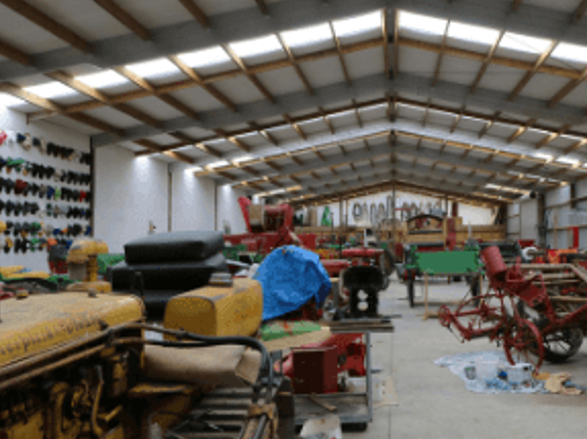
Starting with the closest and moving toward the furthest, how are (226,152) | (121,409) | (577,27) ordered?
(121,409) < (577,27) < (226,152)

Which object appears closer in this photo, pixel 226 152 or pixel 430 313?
pixel 430 313

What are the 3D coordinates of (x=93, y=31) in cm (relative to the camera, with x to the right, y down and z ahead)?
(-287, -278, 946)

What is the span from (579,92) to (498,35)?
3457mm

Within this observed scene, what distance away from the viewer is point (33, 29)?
9055 mm

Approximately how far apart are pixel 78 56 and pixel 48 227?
401 cm

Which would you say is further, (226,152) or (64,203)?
(226,152)

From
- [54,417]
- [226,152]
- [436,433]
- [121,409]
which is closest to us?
[54,417]

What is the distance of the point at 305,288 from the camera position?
16.6 ft

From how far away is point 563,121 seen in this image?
13.6m

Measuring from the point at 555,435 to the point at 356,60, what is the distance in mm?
10103

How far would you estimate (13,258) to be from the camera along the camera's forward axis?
37.7ft

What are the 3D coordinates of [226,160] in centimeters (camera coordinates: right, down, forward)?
(-206, -193, 2011)

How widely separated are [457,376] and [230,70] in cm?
789

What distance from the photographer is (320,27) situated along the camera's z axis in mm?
10696

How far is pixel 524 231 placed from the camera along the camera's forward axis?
26.5 meters

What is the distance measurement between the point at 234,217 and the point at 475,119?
38.3ft

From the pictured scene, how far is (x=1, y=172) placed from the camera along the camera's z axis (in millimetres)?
11286

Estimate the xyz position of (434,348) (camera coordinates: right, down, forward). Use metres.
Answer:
(1.94, 1.76, 7.82)

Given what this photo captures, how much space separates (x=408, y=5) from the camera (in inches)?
361

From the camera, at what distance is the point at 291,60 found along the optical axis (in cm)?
1177

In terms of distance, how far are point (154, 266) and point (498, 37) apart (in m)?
8.42

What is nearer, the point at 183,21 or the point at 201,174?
the point at 183,21
